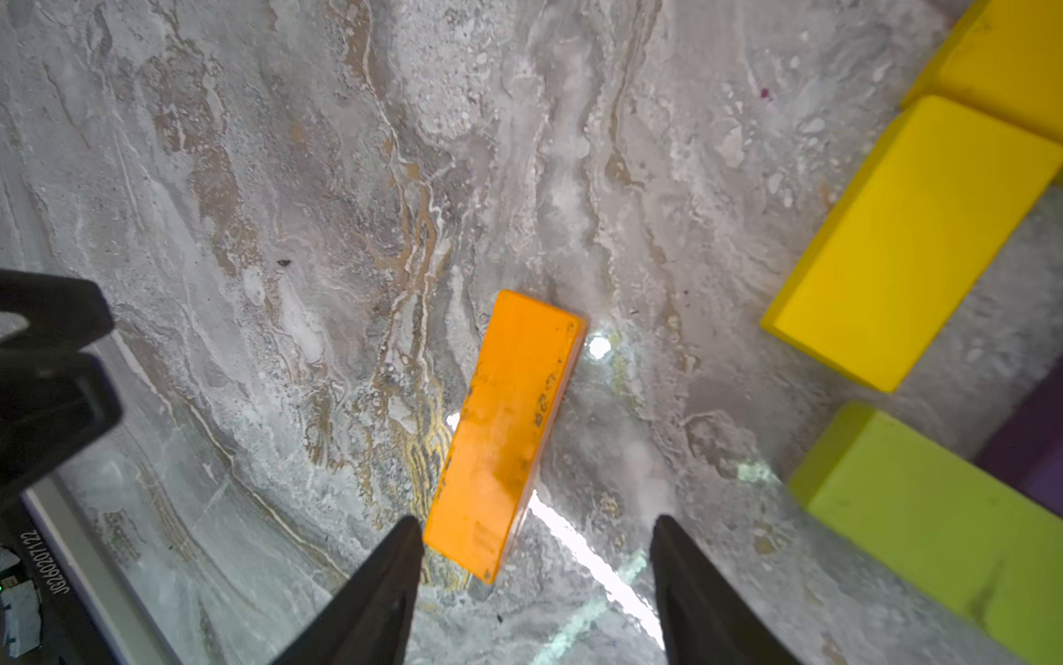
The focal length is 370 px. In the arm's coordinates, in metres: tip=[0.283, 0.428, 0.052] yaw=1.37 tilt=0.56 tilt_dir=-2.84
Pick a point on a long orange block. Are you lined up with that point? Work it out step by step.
Long orange block: at (505, 431)
Going straight down, the gripper lands at: (563, 485)
Gap right in the picture ≈ -0.015 m
Gap up in the picture ≈ 0.020 m
Picture right, in the arm's axes = (cos(yaw), sin(yaw)) = (cos(1.37), sin(1.37)) = (0.199, 0.980)
Picture up, in the arm's axes = (-sin(yaw), cos(yaw)) = (-0.980, 0.199)
Move = gap right × picture right + gap up × picture up = -0.015 × (0.199, 0.980) + 0.020 × (-0.980, 0.199) = (-0.023, -0.011) m
Goal = tip + move = (0.283, 0.428) + (-0.023, -0.011) = (0.260, 0.417) m
Distance to move = √((-0.023)² + (-0.011)²) = 0.025 m
Lined up (within 0.02 m)? 0.025 ≥ 0.02, so no
